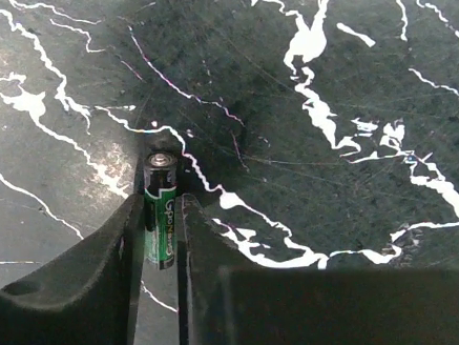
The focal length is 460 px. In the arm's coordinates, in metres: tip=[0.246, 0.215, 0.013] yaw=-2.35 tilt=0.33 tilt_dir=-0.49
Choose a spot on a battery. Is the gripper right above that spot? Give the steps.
Battery: pixel (160, 165)
Where the gripper would land: (157, 205)
Gap right in the image ≈ 0.002 m
Gap up in the image ≈ 0.018 m
Image right, in the arm's axes = (cos(yaw), sin(yaw)) = (cos(-2.35), sin(-2.35)) = (-0.703, -0.711)
Image up, in the arm's axes = (-sin(yaw), cos(yaw)) = (0.711, -0.703)
Move = gap right × image right + gap up × image up = 0.002 × (-0.703, -0.711) + 0.018 × (0.711, -0.703) = (0.011, -0.014) m
Target = tip + move = (0.246, 0.215) + (0.011, -0.014) = (0.257, 0.201) m
Length of the move = √(0.011² + (-0.014)²) = 0.018 m
Lined up (within 0.02 m)? 0.018 < 0.02, so yes
